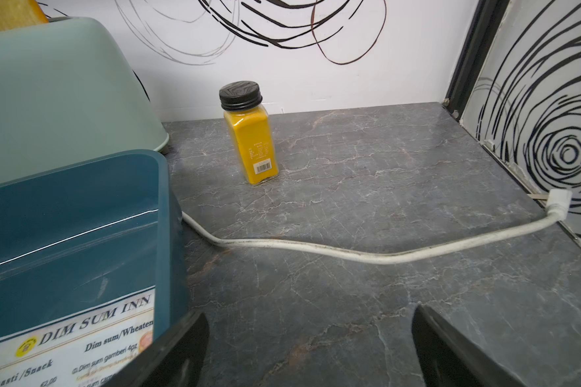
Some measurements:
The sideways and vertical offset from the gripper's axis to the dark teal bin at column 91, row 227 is 9.5 inches to the left and 2.0 inches down.
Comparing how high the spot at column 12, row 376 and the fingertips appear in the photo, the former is lower.
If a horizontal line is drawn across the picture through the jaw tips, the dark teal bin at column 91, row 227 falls above it.
